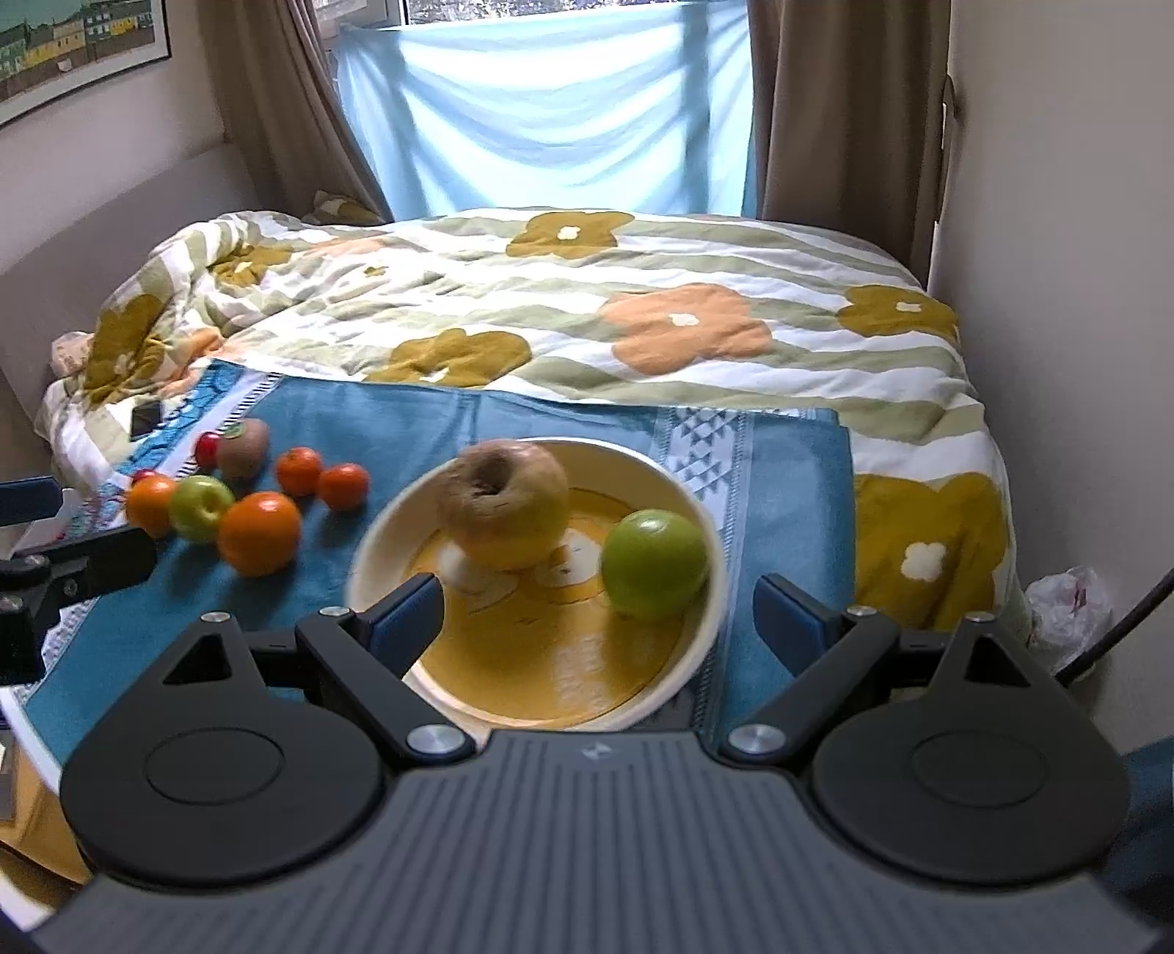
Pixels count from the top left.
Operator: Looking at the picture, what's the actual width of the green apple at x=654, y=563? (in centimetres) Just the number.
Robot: 5.4
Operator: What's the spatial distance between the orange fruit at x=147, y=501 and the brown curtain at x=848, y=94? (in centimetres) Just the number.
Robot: 150.9
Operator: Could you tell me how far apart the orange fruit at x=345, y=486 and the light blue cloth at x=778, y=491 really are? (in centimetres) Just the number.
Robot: 28.8
